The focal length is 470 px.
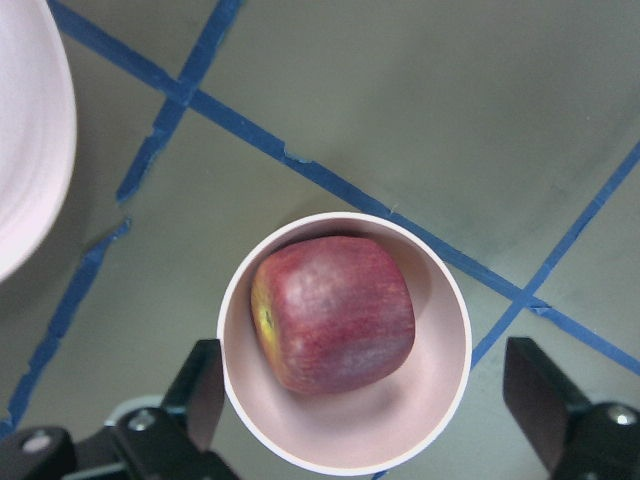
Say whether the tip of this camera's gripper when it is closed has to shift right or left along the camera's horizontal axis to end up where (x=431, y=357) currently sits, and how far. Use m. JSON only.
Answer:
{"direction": "right", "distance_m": 0.042}

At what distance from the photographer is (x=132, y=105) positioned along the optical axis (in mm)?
216

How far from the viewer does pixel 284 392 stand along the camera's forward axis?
24.1 cm

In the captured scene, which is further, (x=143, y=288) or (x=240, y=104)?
(x=143, y=288)

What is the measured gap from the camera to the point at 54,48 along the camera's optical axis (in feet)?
0.581

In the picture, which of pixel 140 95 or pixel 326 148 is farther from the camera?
pixel 326 148

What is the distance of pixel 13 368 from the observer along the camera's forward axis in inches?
10.01

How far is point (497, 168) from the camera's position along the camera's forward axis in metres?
0.269

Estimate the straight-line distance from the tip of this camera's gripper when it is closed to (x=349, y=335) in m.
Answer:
0.045

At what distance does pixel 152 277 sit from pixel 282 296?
0.283ft

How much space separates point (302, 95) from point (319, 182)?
46mm

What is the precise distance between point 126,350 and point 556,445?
0.791 ft

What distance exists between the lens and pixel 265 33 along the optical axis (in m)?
0.217

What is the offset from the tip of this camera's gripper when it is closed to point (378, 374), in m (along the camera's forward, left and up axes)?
(0.059, -0.012, -0.025)

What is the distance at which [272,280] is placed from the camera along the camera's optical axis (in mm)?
213

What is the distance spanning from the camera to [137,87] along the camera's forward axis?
8.42 inches

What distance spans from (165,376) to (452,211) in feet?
0.638

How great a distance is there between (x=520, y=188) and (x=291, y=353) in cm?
16.9

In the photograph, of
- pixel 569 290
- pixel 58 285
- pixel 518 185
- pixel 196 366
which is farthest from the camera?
pixel 569 290

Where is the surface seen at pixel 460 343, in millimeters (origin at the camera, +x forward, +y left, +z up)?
(229, -65, -51)

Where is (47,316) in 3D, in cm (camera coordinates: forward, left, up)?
(24.7, 14.8, -4.1)

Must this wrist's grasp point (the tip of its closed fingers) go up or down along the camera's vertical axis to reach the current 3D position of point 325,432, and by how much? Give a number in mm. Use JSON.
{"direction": "down", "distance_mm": 59}

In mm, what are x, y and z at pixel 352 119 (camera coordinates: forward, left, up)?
(241, -12, 61)

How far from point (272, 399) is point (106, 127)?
15.3 centimetres

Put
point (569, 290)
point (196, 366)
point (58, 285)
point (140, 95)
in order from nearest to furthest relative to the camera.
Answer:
point (196, 366) → point (140, 95) → point (58, 285) → point (569, 290)

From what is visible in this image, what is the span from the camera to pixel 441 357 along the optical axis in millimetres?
237

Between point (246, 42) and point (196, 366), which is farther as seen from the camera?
point (246, 42)
